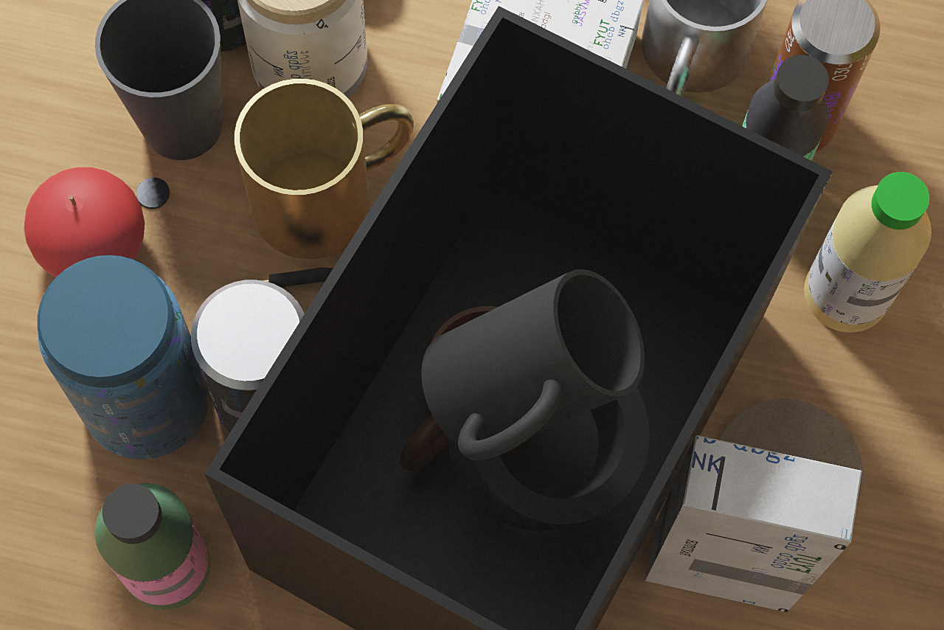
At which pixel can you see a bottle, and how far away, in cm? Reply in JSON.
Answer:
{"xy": [869, 253], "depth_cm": 105.6}

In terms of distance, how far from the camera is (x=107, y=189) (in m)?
1.119

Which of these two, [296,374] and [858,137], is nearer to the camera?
[296,374]

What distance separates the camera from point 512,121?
1.092 metres

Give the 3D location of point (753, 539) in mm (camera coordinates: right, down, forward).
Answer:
(148, 118, 961)

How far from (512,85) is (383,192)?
14.1 centimetres

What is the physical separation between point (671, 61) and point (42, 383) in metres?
0.453

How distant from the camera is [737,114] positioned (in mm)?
1213

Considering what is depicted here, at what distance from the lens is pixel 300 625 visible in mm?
1091

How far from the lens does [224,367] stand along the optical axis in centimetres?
101.8

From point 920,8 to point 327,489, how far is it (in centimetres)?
52.0

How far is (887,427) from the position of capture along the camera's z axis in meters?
1.139

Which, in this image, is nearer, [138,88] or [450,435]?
[450,435]

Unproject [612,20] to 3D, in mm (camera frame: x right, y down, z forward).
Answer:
(91, -190, 1177)

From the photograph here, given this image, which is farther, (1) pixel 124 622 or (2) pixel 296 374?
(1) pixel 124 622

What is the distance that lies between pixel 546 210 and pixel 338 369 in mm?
215

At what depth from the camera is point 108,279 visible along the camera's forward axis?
3.292ft

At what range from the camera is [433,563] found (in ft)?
3.617
